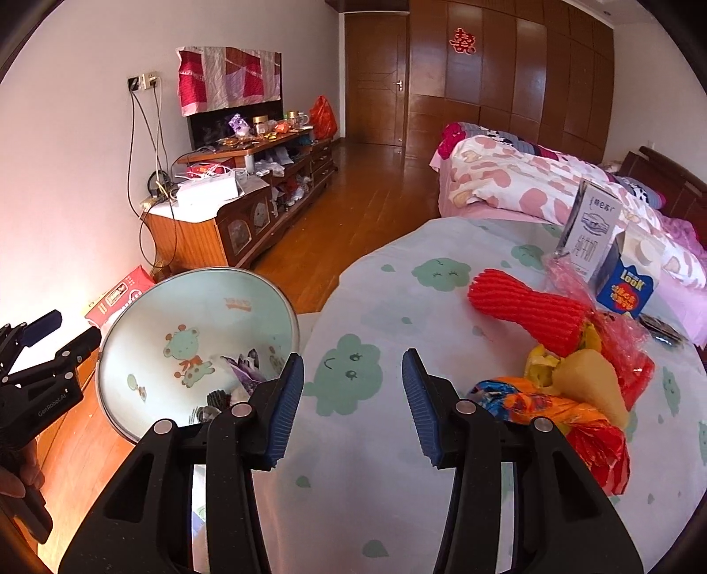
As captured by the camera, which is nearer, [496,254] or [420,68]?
[496,254]

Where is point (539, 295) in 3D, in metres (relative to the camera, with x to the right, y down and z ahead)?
(0.147, 0.004, 0.174)

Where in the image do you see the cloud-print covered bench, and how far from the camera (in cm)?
(354, 463), 13.5 cm

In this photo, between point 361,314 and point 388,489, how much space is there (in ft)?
0.456

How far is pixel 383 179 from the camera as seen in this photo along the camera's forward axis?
2.305 metres

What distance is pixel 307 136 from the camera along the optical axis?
1.612 metres

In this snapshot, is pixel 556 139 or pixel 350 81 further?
pixel 350 81

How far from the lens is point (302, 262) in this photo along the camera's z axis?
132.6 centimetres

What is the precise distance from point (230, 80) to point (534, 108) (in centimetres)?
313.2

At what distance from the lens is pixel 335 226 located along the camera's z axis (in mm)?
1608

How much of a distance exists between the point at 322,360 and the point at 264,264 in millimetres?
1204

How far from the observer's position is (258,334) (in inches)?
13.59

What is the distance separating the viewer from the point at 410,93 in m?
2.573

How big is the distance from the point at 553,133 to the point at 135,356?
3.843 meters

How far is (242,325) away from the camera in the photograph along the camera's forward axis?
1.117 ft

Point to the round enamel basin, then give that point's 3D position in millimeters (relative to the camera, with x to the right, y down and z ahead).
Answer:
(132,336), at (-256, 55, 244)

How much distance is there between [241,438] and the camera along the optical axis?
0.065 metres

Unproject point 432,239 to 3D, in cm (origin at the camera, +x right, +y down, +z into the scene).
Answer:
(9.8, -5.9, 31.0)

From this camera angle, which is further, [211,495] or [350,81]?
[350,81]
